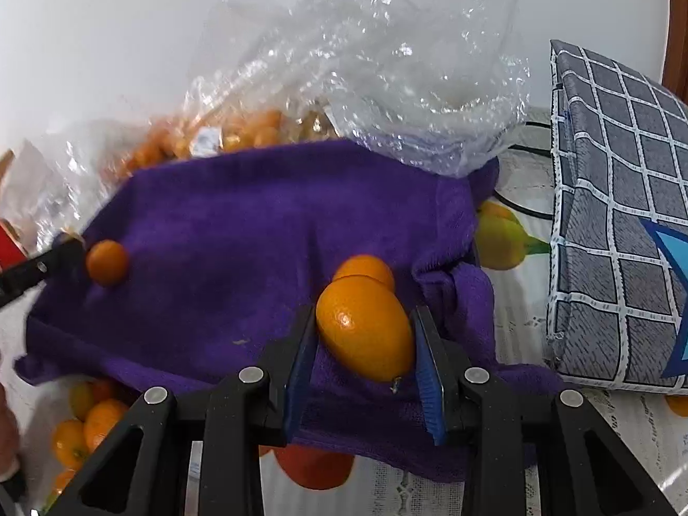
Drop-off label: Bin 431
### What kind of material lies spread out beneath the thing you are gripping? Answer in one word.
Cloth

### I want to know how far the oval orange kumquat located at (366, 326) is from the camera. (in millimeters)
102 mm

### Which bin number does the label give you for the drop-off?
Bin 431

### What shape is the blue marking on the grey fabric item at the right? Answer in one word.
Star

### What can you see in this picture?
A black gripper is holding a shiny orange fruit above a purple cloth, with more small fruits, clear plastic bags and a grey patterned fabric item around it.

